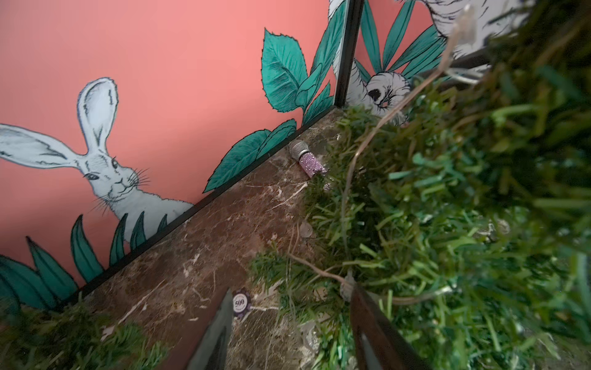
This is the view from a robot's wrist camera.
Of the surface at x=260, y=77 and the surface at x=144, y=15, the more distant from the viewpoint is the surface at x=260, y=77.
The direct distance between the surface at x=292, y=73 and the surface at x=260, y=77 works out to 0.110 m.
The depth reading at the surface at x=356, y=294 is 0.088 m.
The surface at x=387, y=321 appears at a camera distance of 0.072 m.
